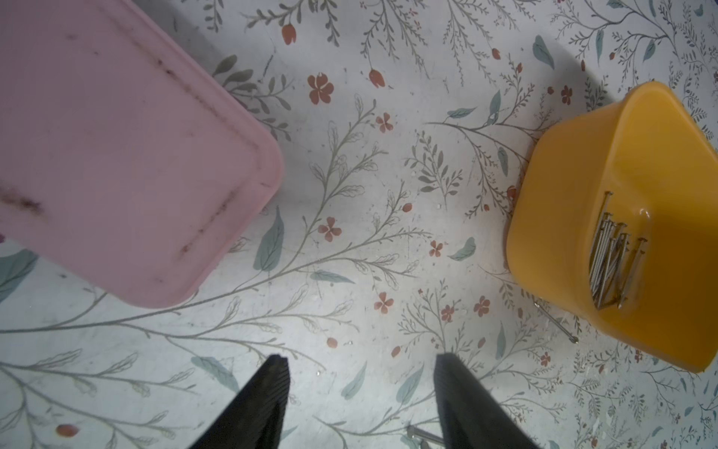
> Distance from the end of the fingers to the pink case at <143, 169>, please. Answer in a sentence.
From the fingertips, the distance to the pink case at <143, 169> comes to 11.0 cm.
